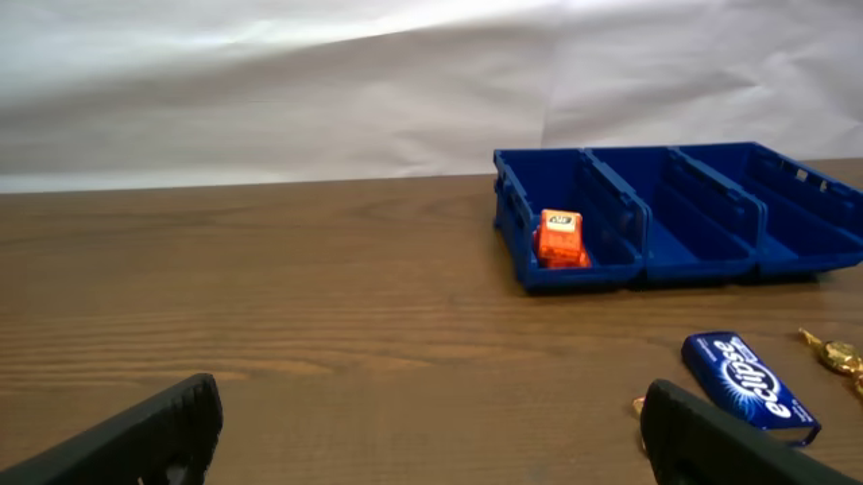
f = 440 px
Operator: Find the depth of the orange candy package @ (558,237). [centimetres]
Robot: 38.8 cm
